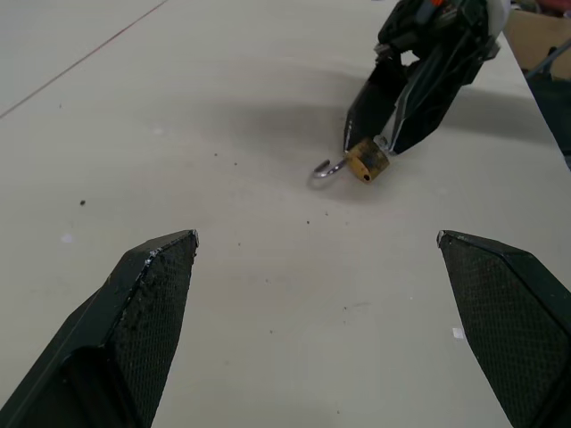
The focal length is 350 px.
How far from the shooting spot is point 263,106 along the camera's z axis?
251 millimetres

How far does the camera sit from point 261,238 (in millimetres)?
177

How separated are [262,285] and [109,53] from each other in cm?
25.2

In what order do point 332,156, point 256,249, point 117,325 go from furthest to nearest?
point 332,156 > point 256,249 > point 117,325

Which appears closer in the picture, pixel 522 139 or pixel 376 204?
pixel 376 204

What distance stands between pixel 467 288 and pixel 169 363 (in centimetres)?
7.4

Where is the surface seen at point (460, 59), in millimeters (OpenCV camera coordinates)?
(92, -81, 181)

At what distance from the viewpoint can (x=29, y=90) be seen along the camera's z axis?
9.51 inches

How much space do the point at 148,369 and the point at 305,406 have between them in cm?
7.1

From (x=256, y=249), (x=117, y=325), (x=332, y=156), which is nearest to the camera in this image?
(x=117, y=325)

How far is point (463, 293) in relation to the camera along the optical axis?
0.291 ft

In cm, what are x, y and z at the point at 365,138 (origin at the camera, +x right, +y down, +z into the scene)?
(5.0, -4.8, 22.0)

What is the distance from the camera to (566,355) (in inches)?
2.26

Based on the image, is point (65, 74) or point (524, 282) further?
point (65, 74)

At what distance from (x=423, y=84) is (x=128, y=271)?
17.3 centimetres

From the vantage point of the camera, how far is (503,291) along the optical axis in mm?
73

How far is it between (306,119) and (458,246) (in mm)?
174

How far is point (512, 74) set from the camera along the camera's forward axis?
0.328m

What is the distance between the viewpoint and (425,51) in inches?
7.76

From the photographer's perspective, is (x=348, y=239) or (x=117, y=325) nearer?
(x=117, y=325)

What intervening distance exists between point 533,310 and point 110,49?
33.6cm

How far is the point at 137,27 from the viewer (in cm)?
32.3

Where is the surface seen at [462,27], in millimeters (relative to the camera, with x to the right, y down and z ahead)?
(90, -96, 177)
